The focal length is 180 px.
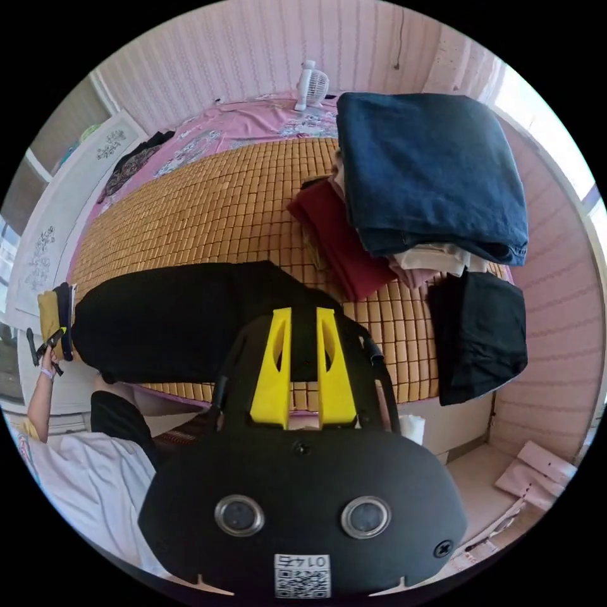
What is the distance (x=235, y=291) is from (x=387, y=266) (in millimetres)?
309

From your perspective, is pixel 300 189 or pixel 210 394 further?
pixel 300 189

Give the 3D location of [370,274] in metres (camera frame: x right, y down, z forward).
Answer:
(0.118, -0.063, 0.303)

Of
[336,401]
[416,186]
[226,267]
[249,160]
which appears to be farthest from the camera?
[249,160]

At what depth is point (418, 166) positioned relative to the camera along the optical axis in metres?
0.15

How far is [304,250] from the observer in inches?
15.15

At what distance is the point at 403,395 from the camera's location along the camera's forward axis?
0.992ft

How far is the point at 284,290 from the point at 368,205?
229 millimetres

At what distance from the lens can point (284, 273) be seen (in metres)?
0.37

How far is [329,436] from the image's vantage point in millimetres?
47

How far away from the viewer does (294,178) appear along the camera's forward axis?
0.45m

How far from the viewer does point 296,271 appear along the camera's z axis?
376 mm

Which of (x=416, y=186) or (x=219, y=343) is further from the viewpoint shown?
(x=219, y=343)

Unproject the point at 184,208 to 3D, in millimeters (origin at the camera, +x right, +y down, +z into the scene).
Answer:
(-408, -337, 462)

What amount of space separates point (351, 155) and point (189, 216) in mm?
525

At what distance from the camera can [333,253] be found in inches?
11.79

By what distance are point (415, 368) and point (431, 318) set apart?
0.380ft

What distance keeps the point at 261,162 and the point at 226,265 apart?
418 millimetres

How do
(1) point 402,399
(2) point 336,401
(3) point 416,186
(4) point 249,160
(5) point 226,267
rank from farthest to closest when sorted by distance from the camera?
(4) point 249,160 > (5) point 226,267 > (1) point 402,399 > (3) point 416,186 > (2) point 336,401

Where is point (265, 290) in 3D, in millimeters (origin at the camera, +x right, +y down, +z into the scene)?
(-83, -38, 359)

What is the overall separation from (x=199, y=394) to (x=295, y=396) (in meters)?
0.22

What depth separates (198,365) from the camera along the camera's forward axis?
332 millimetres

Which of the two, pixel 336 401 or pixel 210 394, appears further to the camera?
pixel 210 394
